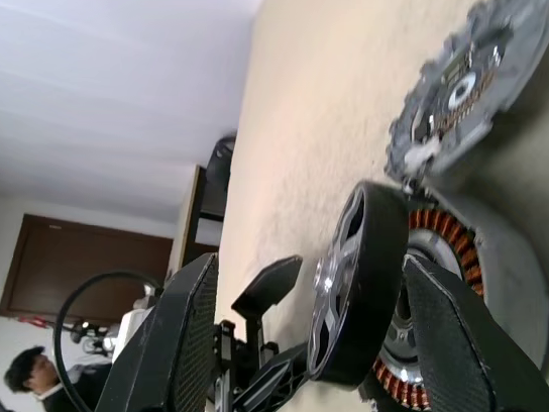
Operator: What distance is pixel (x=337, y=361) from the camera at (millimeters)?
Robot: 126 millimeters
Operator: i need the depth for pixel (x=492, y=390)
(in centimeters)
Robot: 6.5 centimeters
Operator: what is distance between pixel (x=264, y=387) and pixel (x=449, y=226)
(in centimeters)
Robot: 17.5 centimeters
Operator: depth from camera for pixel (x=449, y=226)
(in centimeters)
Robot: 15.4 centimeters
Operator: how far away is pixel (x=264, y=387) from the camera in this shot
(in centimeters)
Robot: 26.5 centimeters
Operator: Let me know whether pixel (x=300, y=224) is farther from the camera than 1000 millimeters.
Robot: No
